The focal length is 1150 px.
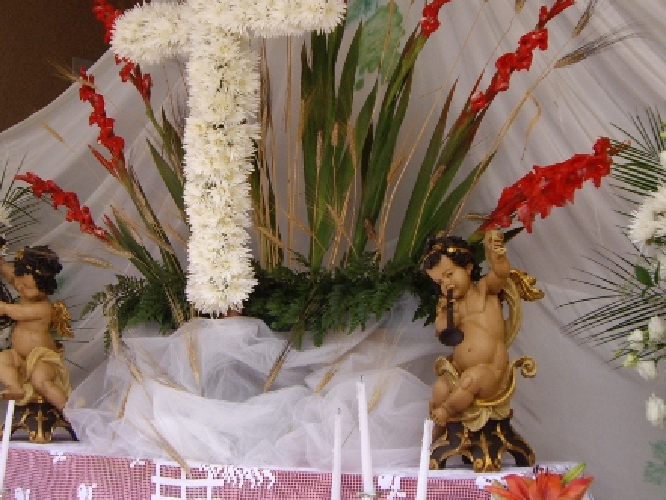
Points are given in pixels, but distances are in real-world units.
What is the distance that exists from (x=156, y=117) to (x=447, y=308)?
1085mm

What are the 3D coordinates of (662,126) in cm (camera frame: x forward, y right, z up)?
(178, 51, 19)

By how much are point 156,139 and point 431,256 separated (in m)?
0.96

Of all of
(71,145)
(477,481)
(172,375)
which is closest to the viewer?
(477,481)

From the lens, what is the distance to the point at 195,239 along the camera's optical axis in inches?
82.8

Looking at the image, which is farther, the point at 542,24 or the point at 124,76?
the point at 124,76

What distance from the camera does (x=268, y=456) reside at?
1930 millimetres

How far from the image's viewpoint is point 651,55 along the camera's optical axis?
2017 millimetres

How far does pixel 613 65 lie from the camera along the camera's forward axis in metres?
2.08

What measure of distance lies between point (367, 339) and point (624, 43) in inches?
27.4

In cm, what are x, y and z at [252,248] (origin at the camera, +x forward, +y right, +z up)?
(243, -17, 0)

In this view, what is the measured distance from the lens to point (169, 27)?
2.24 metres

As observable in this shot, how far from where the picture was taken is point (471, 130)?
2.06 metres

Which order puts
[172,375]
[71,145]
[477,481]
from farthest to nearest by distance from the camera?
[71,145] → [172,375] → [477,481]

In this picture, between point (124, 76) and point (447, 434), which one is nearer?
point (447, 434)

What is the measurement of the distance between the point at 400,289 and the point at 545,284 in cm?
31

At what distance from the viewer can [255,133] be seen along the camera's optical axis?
215 cm

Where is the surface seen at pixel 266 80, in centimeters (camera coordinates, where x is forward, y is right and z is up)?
(234, -13, 34)

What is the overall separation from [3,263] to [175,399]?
60 cm

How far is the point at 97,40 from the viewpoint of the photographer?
13.7ft

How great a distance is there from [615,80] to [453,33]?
37 centimetres

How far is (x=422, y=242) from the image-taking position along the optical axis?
207cm

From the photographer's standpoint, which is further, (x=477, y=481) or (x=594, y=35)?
(x=594, y=35)
